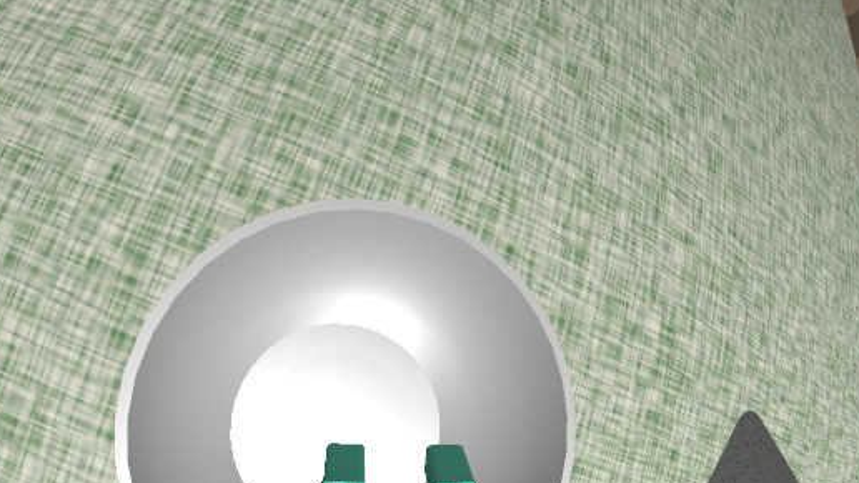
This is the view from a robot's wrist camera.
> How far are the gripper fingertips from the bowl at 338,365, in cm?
The gap between the jaw tips and the bowl is about 4.7 centimeters.
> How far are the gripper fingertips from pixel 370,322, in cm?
The gap between the jaw tips and pixel 370,322 is about 5.4 centimeters.
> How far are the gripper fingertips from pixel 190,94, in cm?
The gap between the jaw tips and pixel 190,94 is about 13.2 centimeters.
